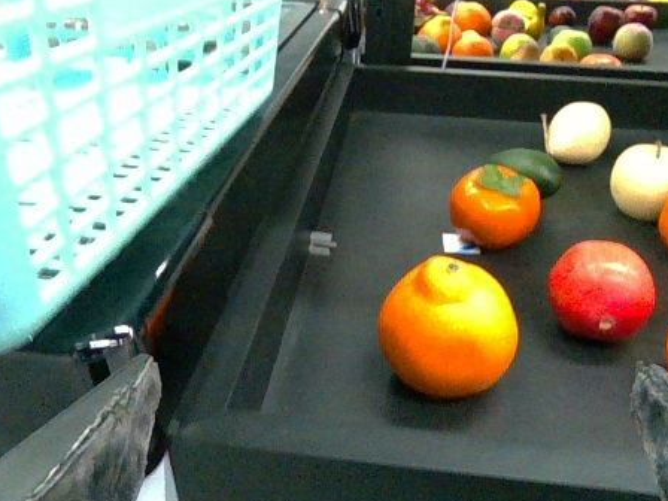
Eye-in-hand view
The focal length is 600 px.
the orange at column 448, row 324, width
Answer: about 9.6 centimetres
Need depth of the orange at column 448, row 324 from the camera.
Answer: about 39.1 centimetres
